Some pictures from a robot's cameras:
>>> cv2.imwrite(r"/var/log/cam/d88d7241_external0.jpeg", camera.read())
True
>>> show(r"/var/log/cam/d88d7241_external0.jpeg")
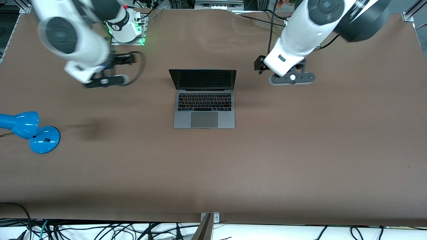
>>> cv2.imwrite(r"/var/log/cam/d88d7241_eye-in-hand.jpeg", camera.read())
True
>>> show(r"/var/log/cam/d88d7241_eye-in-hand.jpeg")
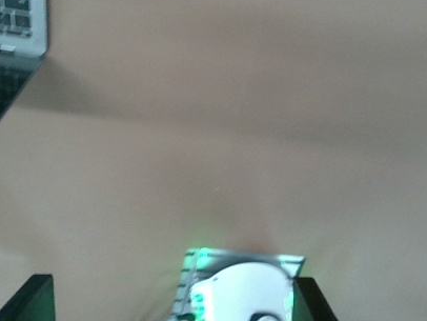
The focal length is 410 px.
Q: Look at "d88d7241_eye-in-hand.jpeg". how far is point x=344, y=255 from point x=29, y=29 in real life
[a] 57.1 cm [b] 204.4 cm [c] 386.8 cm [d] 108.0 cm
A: a
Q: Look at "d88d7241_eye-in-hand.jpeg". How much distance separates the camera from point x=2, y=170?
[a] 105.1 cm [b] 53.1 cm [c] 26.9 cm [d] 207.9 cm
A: b
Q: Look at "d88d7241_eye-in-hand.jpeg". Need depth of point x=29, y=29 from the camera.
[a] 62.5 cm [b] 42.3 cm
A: b
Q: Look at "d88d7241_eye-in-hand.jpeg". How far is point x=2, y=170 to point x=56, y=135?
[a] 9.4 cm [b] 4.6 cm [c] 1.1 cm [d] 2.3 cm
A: a
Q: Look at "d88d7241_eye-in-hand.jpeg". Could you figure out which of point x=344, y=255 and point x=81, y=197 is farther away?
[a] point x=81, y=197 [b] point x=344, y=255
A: b
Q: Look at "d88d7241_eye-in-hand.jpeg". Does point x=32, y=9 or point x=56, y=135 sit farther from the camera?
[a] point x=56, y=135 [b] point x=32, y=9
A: a
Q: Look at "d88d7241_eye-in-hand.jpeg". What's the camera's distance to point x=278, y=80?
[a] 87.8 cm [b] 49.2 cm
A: b
